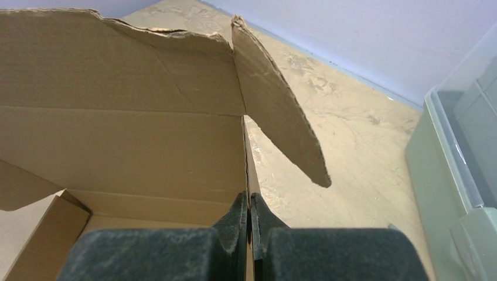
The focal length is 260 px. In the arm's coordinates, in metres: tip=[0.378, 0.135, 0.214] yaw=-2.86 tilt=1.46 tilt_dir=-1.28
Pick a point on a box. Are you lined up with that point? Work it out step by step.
Box: pixel (128, 99)
Where the gripper would land, going straight down: (259, 264)
Error right in the image ~ -0.055 m
Error up in the image ~ 0.021 m
Image right, in the arm's axes = (cos(yaw), sin(yaw)) = (cos(-2.86), sin(-2.86)) = (-0.961, -0.278)
Image up, in the arm's axes = (-sin(yaw), cos(yaw)) = (0.278, -0.961)
Move = error right * image right + error up * image up = -0.055 * (-0.961, -0.278) + 0.021 * (0.278, -0.961) = (0.059, -0.005) m
Goal = tip + move = (0.378, 0.135) + (0.059, -0.005) = (0.437, 0.130) m
Distance to move = sqrt(0.059**2 + (-0.005)**2) = 0.059 m
Lined up (within 0.02 m)? 0.059 >= 0.02, so no
